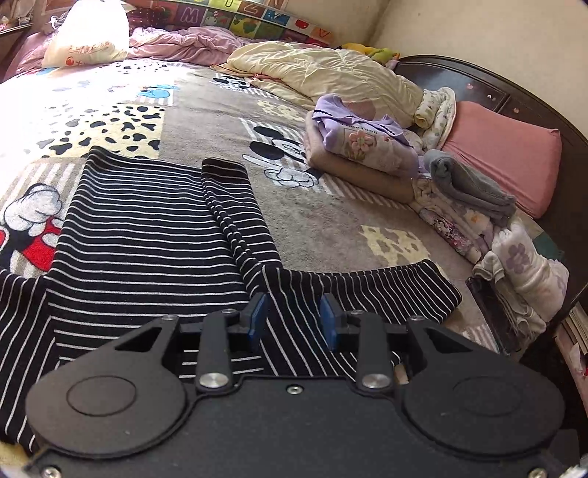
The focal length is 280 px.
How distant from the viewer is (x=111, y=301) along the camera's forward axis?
0.579ft

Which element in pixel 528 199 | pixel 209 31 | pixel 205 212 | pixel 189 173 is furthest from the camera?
pixel 209 31

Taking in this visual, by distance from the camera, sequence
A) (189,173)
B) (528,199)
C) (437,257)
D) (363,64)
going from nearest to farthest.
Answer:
1. (189,173)
2. (437,257)
3. (528,199)
4. (363,64)

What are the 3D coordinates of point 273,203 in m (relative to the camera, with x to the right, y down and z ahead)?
(-0.029, -0.045, 0.372)

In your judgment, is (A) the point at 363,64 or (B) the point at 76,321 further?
(A) the point at 363,64

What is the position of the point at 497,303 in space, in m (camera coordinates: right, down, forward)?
(0.375, 0.123, 0.394)

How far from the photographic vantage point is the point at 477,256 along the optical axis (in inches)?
17.92

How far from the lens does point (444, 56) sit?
1.077 metres

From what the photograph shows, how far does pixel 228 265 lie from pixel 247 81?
95.4 centimetres

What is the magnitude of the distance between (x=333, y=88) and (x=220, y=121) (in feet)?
1.629

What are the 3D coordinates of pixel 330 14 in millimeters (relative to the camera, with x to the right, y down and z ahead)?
(236, -1484, 1374)

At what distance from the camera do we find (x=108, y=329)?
0.160m

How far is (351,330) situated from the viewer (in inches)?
3.86

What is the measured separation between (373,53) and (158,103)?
1.397 meters

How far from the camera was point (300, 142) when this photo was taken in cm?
59.7

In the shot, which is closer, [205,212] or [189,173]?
[205,212]

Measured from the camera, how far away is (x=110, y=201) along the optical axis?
24.8 centimetres

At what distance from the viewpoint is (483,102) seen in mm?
895

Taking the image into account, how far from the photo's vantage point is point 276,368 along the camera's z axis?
185mm

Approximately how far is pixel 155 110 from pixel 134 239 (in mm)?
391

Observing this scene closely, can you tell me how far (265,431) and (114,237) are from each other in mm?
242

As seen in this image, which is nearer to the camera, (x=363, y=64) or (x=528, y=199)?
(x=528, y=199)

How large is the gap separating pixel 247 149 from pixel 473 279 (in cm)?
47.4
